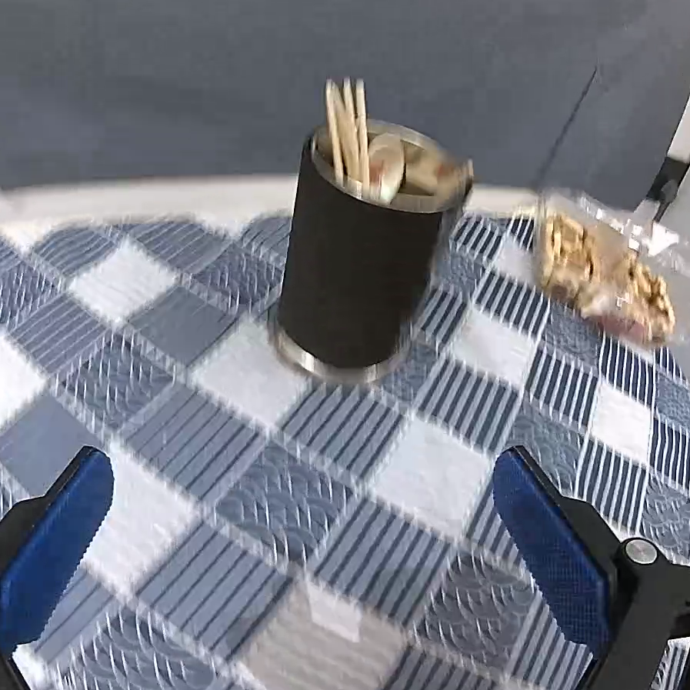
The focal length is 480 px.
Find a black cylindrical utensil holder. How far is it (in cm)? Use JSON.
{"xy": [359, 264], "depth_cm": 27.4}
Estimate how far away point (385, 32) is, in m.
0.40
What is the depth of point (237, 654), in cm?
21.8
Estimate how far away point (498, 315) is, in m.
0.43
